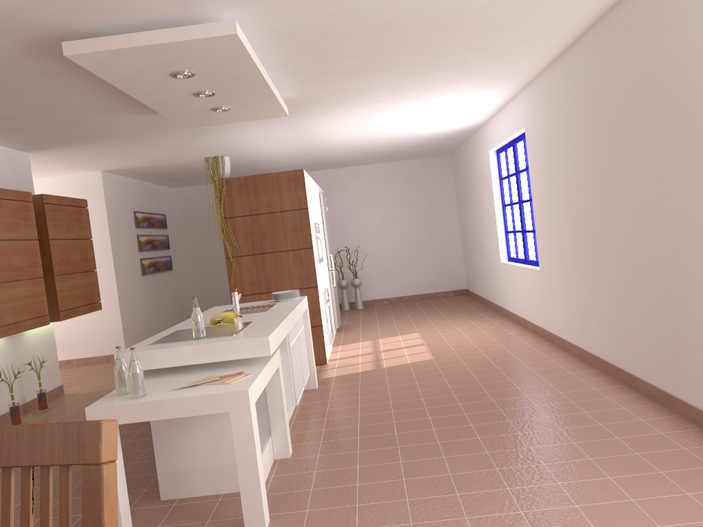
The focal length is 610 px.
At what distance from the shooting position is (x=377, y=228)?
10847 millimetres

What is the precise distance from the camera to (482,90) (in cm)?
578

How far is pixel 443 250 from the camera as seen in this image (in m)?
10.9

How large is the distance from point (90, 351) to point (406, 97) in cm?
532

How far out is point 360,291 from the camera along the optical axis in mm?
10909

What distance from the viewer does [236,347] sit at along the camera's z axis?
10.4 ft

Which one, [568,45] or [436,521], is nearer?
[436,521]

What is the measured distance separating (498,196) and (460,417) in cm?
441

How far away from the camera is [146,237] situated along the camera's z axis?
9.25 meters

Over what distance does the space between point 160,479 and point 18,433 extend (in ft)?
8.52

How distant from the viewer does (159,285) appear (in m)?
9.59

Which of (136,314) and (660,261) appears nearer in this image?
(660,261)

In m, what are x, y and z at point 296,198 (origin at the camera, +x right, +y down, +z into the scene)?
(-0.55, -0.65, 6.14)

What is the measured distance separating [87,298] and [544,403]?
4.63 metres

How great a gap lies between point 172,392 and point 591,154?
336 centimetres

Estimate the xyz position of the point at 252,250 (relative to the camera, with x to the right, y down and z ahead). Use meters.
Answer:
(-1.01, -0.13, 6.18)

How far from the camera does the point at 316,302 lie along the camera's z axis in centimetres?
619

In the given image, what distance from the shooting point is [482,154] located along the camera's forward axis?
323 inches

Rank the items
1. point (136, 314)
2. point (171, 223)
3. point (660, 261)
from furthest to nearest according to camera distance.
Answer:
point (171, 223) > point (136, 314) > point (660, 261)

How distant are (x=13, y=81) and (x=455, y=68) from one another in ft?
10.4

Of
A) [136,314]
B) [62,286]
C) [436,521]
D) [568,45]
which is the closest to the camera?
[436,521]

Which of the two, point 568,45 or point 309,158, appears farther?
point 309,158

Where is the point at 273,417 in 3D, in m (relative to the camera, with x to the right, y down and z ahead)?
(-0.46, 0.92, 3.62)
